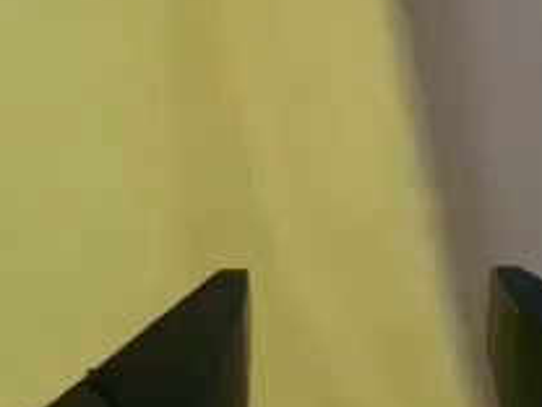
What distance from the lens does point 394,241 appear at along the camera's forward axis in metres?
0.20

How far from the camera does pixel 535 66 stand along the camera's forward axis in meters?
0.20

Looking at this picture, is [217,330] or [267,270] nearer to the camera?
[217,330]

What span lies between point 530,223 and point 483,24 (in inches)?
2.05

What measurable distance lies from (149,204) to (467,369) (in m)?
0.08

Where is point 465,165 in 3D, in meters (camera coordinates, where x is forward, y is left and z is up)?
(0.197, -0.046, 0.009)

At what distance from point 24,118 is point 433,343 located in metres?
0.12

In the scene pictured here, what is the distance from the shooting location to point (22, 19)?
230 millimetres

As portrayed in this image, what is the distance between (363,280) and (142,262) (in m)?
0.05

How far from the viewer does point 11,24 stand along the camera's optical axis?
0.754 feet

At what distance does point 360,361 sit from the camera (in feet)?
0.62

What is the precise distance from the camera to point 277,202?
0.20 meters

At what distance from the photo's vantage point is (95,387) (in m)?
0.07

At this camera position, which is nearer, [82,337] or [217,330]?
[217,330]

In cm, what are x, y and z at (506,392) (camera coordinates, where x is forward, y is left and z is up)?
(9.8, -2.7, -2.2)

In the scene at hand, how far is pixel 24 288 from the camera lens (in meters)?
0.21

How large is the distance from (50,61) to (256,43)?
0.06 m

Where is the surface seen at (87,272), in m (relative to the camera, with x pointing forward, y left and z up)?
(0.205, 0.044, -0.016)

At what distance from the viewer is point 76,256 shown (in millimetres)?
206

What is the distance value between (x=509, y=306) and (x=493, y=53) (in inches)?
4.82
